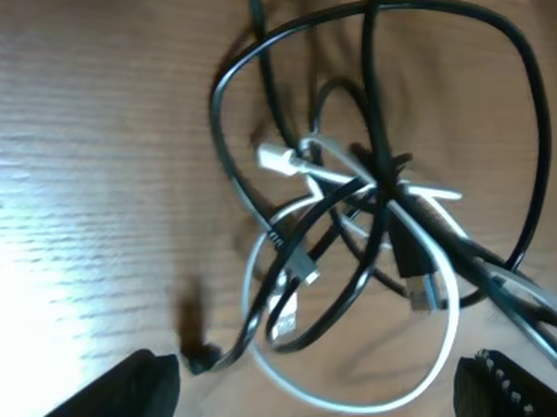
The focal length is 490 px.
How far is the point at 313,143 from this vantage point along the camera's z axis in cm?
21.9

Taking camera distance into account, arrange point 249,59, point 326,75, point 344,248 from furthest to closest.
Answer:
point 344,248 > point 326,75 > point 249,59

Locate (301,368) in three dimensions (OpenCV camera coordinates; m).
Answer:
(0.013, 0.090, 0.275)

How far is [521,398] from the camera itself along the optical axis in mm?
72

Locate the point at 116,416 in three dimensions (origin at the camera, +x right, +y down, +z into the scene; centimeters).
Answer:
(-2.5, 3.2, 7.7)

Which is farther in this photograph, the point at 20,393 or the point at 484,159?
the point at 484,159

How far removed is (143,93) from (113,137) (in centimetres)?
1.9

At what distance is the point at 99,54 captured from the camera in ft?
0.557

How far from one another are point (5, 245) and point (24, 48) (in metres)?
0.069

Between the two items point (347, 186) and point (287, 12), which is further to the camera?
point (347, 186)

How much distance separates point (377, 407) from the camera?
320mm

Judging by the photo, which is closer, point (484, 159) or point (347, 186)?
point (347, 186)

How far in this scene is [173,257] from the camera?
21.2cm

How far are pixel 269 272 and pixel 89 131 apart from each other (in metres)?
0.098

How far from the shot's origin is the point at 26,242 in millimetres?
182

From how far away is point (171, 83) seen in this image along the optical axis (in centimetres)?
18.4

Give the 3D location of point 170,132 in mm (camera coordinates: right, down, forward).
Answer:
(-41, -29, 191)

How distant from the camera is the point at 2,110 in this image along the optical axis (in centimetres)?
16.4

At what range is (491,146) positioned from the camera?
0.919 feet

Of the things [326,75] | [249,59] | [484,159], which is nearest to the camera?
[249,59]

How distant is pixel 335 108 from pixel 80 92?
0.345ft

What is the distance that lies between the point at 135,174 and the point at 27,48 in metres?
0.055

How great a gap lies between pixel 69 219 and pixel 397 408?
26.1cm
